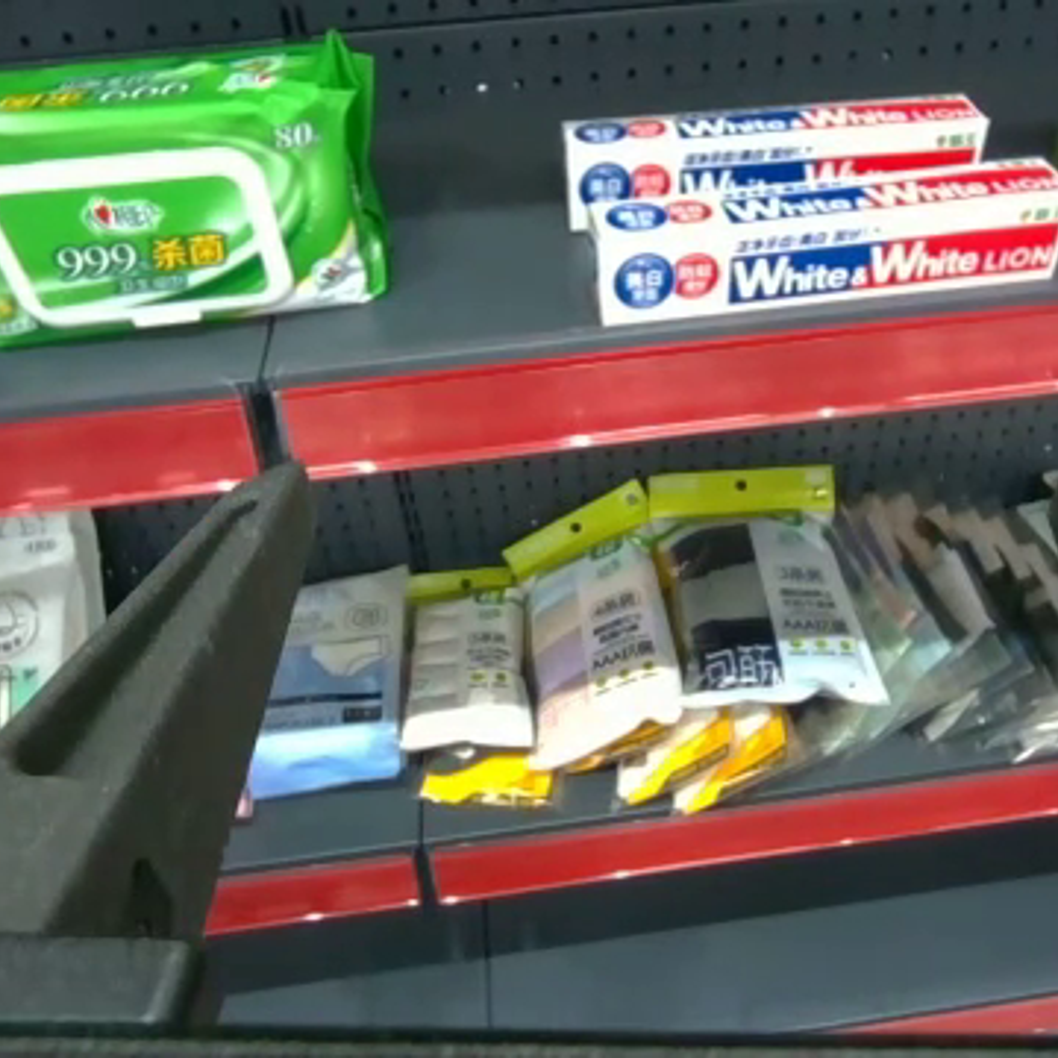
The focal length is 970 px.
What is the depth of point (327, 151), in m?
0.397
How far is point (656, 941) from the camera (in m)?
0.993
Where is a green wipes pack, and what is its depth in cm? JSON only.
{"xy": [130, 192], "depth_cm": 39.0}
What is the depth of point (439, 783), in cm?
73.6
